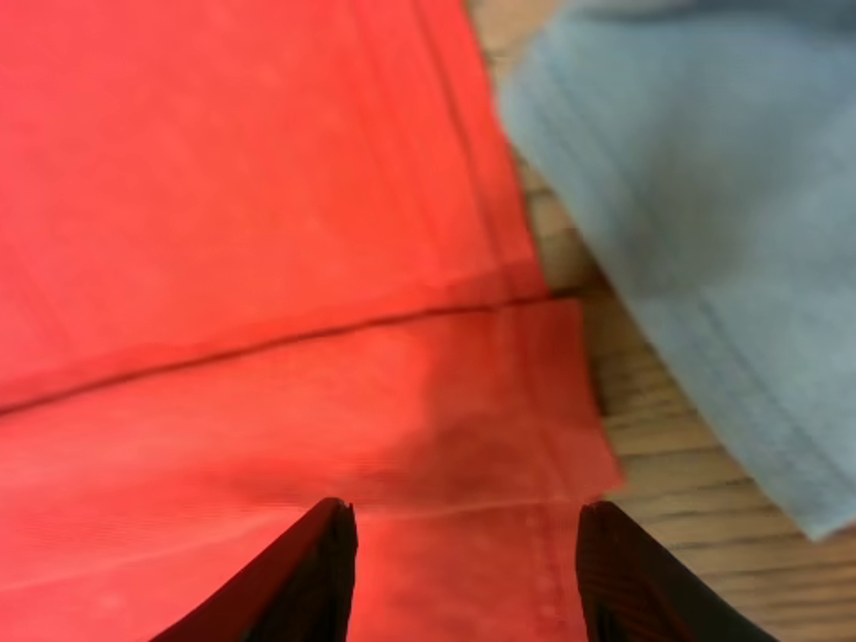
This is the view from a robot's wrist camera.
wrist image vertical delta from the gripper's centerline to the red cloth at 209,184 ... up: 0.042 m
the red cloth at 209,184 lateral offset from the gripper axis ... left: 0.063 m
the red cloth at 209,184 forward distance from tips along the gripper's axis ... 0.070 m
